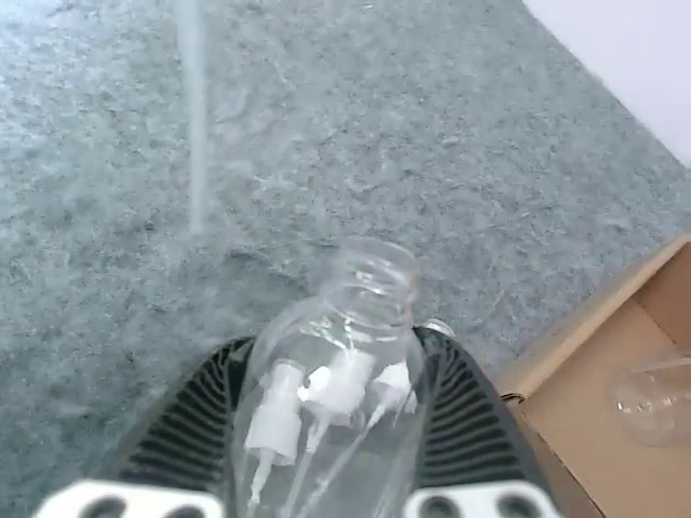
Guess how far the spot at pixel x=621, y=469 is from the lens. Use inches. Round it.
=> 9 inches
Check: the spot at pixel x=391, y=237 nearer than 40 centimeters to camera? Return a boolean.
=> true
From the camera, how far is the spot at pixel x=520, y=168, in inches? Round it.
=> 13 inches
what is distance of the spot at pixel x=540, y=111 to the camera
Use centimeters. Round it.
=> 36 centimeters
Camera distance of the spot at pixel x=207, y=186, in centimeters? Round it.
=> 24 centimeters
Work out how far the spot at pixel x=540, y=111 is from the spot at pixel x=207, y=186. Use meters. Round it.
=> 0.25 meters
